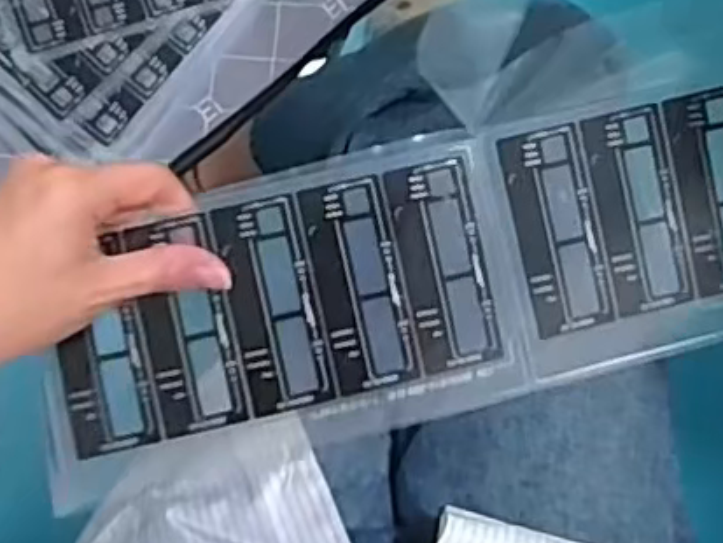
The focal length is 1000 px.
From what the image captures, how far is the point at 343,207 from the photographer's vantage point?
414mm

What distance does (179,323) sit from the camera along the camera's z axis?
0.413 metres

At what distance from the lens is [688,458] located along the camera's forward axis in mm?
1123

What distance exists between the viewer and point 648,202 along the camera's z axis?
0.421 metres

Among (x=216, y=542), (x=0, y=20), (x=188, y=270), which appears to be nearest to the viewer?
(x=188, y=270)

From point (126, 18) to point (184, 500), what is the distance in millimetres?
281

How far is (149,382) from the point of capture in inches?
16.42

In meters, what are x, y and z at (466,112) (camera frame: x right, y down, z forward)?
(0.045, -0.067, 0.418)

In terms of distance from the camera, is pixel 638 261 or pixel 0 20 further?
pixel 0 20

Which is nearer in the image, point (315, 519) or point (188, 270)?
point (188, 270)

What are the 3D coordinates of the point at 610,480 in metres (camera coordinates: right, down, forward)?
(0.123, 0.103, 0.496)

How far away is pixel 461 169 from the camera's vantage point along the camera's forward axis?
1.362 ft

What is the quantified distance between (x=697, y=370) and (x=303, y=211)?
82.2 centimetres

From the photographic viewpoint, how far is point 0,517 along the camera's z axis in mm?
997

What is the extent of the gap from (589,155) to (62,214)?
0.213 meters

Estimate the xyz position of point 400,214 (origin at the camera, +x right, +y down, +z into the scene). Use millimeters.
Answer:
(16, -24, 416)

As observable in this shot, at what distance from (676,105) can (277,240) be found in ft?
0.581

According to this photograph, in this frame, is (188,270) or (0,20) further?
(0,20)

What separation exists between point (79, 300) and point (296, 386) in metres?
0.093

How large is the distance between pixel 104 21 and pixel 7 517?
58.9 centimetres

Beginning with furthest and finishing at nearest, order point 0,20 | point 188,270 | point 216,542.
point 0,20 → point 216,542 → point 188,270

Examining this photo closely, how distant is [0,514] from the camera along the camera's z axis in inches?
39.33

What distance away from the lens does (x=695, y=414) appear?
1122mm
